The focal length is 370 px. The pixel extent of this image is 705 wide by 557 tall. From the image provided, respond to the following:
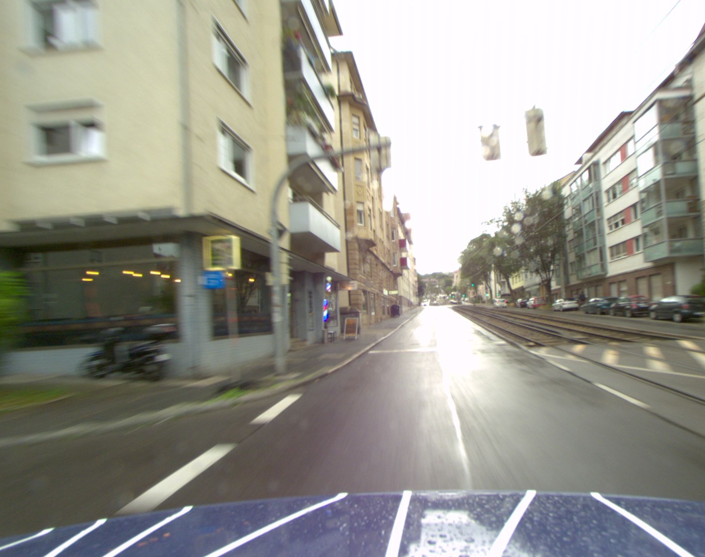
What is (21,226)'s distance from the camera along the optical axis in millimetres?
10294

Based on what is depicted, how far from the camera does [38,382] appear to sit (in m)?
9.76

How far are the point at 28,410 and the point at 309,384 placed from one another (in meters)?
4.62

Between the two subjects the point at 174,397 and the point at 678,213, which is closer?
the point at 174,397

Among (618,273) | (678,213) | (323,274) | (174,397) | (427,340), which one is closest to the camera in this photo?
(174,397)

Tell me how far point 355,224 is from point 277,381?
768 inches

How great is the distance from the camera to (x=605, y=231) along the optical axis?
34.2 metres

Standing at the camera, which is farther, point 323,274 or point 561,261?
point 561,261

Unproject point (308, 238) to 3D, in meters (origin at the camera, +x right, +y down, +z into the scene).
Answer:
(-1.41, -1.38, 13.64)

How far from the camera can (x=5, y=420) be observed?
638cm

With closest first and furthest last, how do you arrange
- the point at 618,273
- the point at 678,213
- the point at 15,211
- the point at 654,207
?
the point at 15,211
the point at 678,213
the point at 654,207
the point at 618,273

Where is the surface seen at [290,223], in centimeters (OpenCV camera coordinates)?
(-194, -183, 1317)

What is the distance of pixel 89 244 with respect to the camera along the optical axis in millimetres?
9519

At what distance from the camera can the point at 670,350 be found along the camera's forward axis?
9.56 meters

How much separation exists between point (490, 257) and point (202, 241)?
60.7 metres

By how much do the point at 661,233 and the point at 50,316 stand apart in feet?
117

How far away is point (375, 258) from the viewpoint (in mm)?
34188

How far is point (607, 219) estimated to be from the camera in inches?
1324

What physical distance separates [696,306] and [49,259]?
1048 inches

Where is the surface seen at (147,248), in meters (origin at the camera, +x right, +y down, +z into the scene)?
(-5.12, -0.71, 10.49)

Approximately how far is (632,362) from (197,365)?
1062 cm

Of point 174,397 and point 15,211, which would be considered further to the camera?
point 15,211

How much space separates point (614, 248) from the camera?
32.7m
